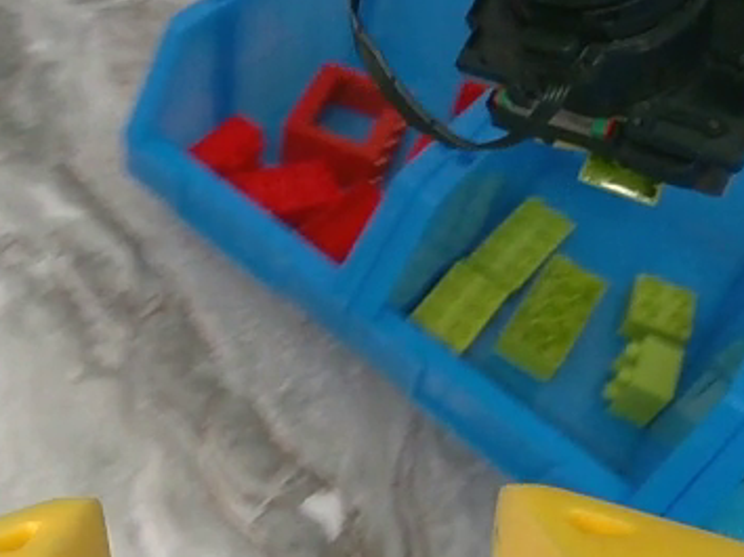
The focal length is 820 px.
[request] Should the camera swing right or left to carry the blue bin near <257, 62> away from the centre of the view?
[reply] Right
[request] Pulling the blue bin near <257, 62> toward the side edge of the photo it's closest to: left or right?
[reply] Left
